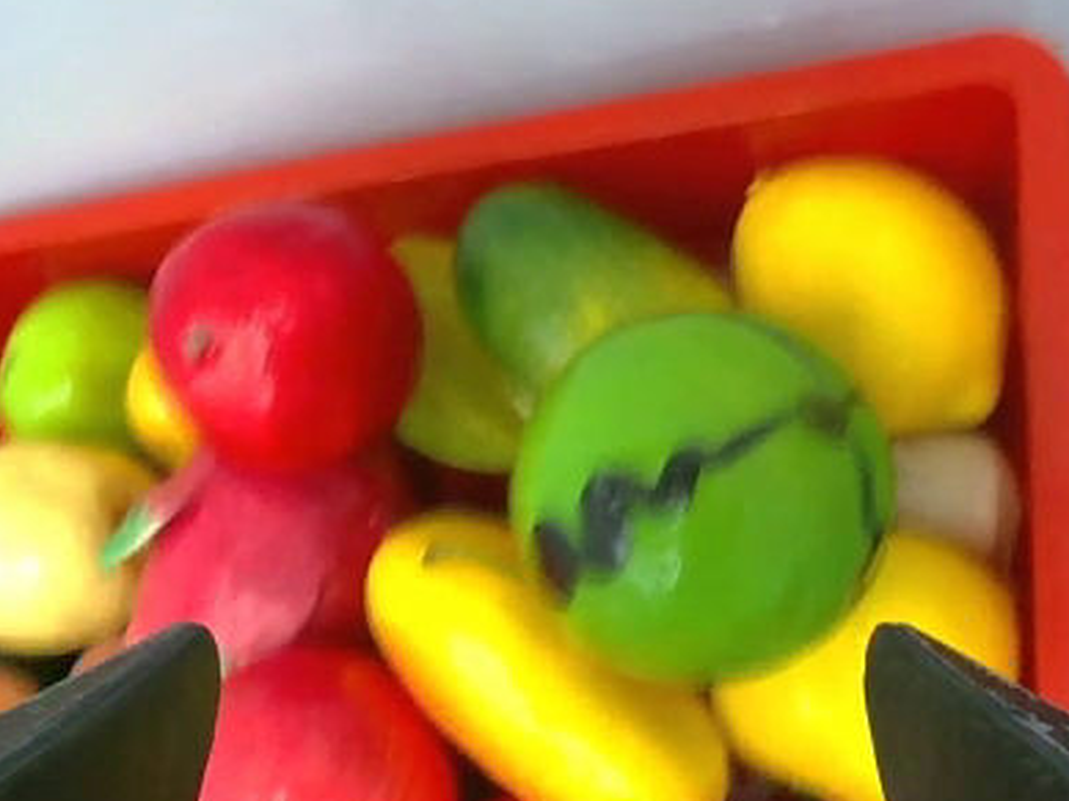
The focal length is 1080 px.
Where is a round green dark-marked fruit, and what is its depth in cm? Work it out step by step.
Location: (701, 491)
Opposite edges: (606, 337), (803, 649)
Span in the image = sqrt((803 - 606)^2 + (649 - 337)^2) = 369 px
True span: about 7.6 cm
Depth = focal length * true span / span in the image = 1080 * 7.6 / 369 = 22.2 cm
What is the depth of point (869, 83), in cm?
27.5
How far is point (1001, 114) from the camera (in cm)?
26.8
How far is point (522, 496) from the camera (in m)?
0.226
